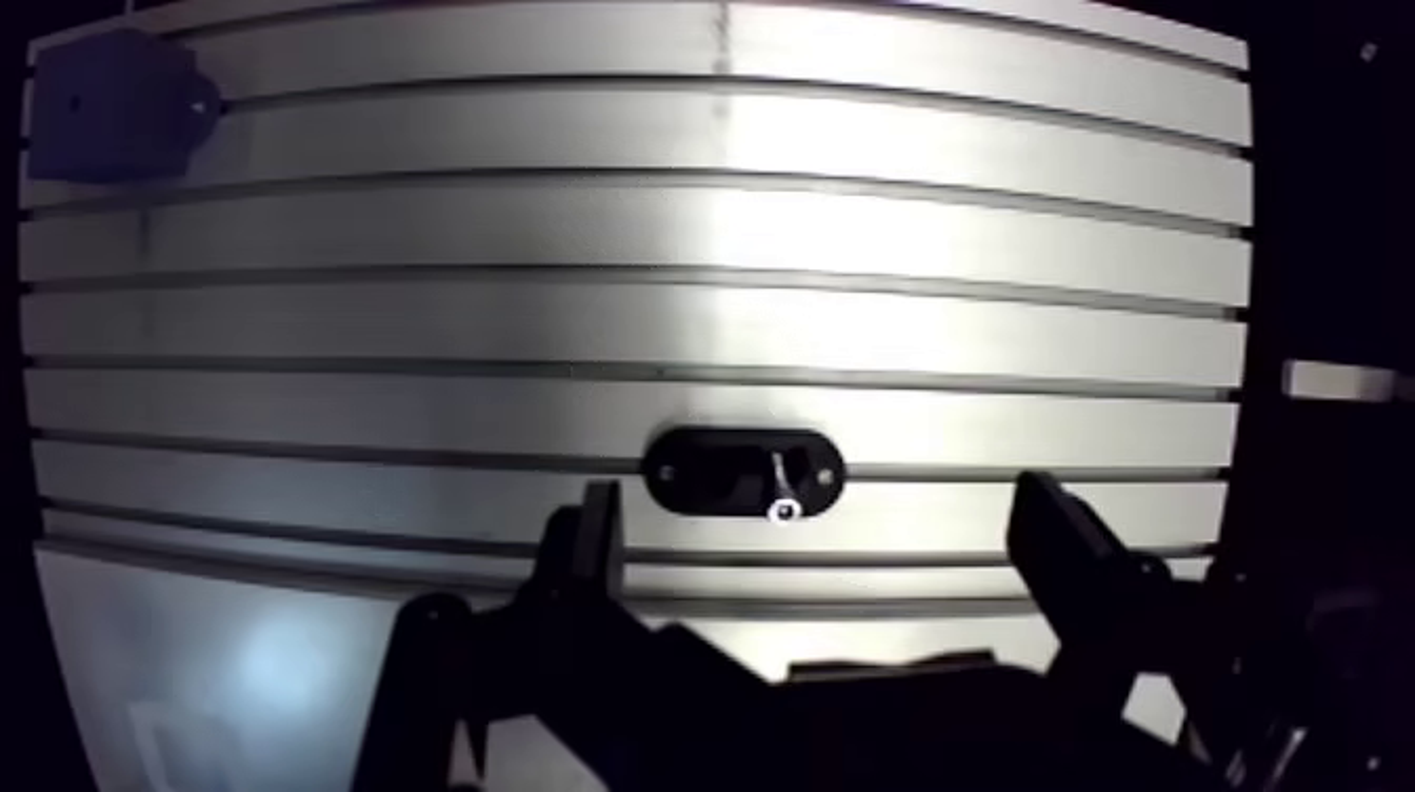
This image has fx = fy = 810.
Estimate, in the real 3D scene, the distance from the short silvery bolt near (784, 489) to the slotted aluminium table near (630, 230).
Options: 14.9 cm | 27.9 cm | 51.9 cm | 8.0 cm
Answer:
14.9 cm
With the gripper opened to 7.8 cm, will the small black oval holder fit between the fingers?
Options: No | Yes
Answer:
Yes
How long do you think the small black oval holder is?
Options: 10.7 cm | 21.8 cm | 5.3 cm | 2.6 cm
Answer:
10.7 cm
